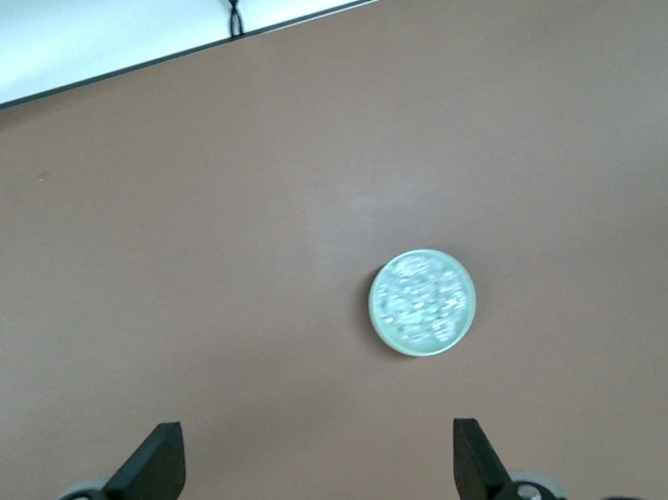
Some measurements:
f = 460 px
Camera-to-spot at 282,50 range? Tell me briefly. I'd estimate 0.631 metres.
Depth estimate for the spot at 611,247, please. Tell me briefly. Looks like 0.646 metres.
Compute the norm of the vector from the ice bowl @ 424,303 to the spot at 236,256. Tell me briefly. roughly 0.255 metres
